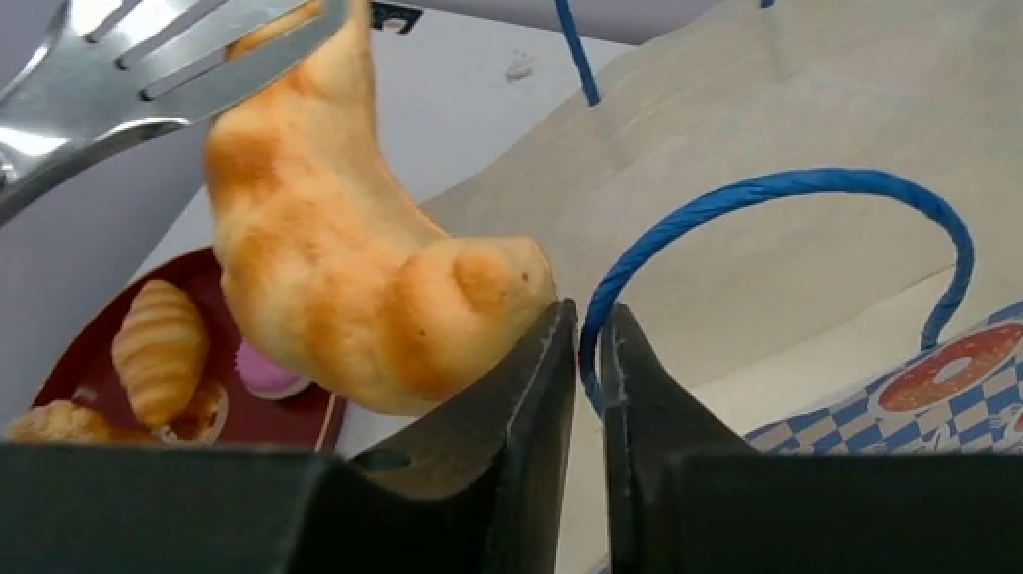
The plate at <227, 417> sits 599 millimetres from the camera.
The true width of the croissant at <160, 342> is 72 millimetres.
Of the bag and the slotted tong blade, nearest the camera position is the slotted tong blade.
